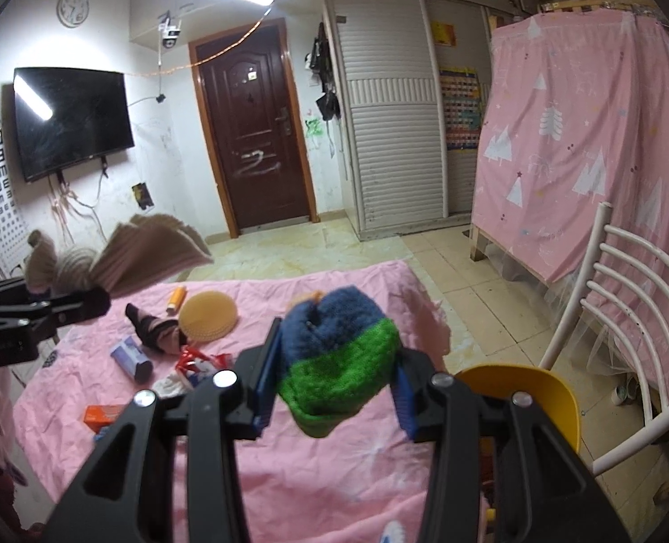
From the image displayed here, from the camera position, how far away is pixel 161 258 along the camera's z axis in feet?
0.485

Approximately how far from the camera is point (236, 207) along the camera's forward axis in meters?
2.556

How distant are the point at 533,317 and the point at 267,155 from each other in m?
2.428

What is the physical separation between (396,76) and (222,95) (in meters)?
1.543

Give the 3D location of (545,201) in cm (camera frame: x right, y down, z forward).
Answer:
(97.7, -31.2, 96.9)

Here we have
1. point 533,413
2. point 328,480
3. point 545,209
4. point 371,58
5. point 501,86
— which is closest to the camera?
point 533,413

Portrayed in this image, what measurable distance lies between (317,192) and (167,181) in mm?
1390

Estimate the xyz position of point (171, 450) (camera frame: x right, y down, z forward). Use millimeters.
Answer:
(-47, 53, 58)

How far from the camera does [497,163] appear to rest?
4.054 ft

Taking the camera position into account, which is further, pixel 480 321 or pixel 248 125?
pixel 248 125

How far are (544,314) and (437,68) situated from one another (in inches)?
70.21

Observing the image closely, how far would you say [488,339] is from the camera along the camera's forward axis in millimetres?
1130

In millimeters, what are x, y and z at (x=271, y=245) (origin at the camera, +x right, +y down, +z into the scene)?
(-541, -222, 2346)

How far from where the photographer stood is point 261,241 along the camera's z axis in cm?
246.4

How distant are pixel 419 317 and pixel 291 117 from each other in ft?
7.871

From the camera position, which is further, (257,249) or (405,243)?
(257,249)

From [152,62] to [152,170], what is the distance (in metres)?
1.058

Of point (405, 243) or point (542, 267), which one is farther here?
point (405, 243)

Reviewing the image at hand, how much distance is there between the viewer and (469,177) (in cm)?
202.5

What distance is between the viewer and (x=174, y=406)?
0.221 feet

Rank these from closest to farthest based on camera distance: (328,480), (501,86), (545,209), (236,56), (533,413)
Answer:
(533,413), (328,480), (545,209), (501,86), (236,56)

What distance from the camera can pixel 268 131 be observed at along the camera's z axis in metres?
2.234

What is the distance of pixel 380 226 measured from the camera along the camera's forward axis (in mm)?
2138
